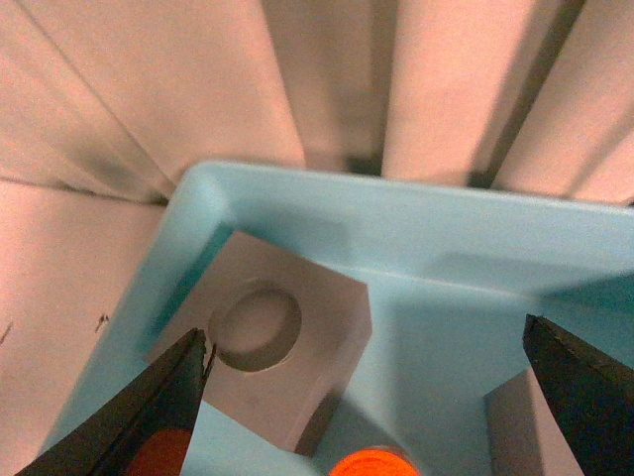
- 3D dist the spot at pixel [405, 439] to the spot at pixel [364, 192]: 15.1 centimeters
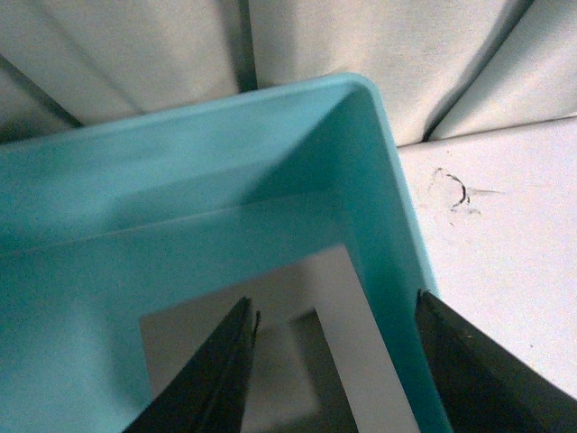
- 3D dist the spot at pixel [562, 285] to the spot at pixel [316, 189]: 15.9 centimeters
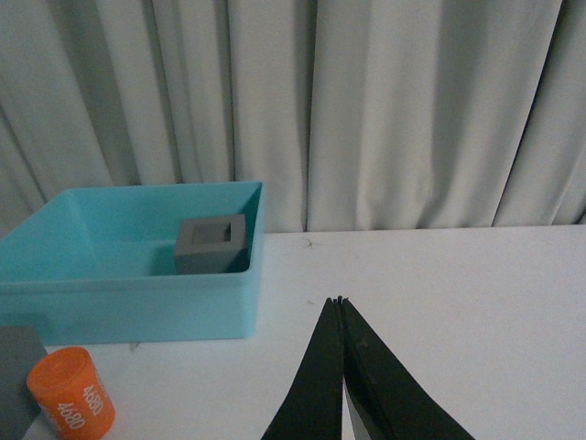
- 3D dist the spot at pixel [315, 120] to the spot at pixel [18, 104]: 40.9 centimeters
